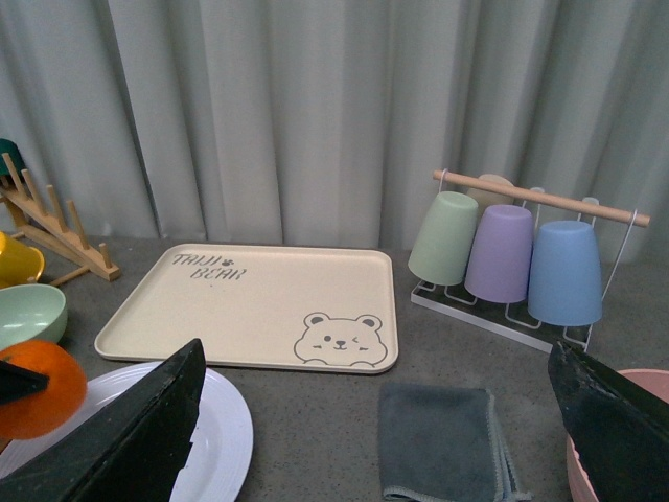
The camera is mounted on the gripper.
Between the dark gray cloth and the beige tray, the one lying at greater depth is the beige tray.
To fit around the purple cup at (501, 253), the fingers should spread 3 in.
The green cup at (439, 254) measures 3 in across.
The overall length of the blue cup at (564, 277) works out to 5 in.
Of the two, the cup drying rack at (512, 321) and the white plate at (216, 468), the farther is the cup drying rack.
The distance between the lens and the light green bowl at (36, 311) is 21 in.
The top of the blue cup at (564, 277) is 6 in above the table.
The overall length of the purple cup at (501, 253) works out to 5 in.
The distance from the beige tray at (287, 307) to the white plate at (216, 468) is 10 in.
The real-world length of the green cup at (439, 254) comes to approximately 5 in.
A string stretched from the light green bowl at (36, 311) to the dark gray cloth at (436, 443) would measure 21 in.
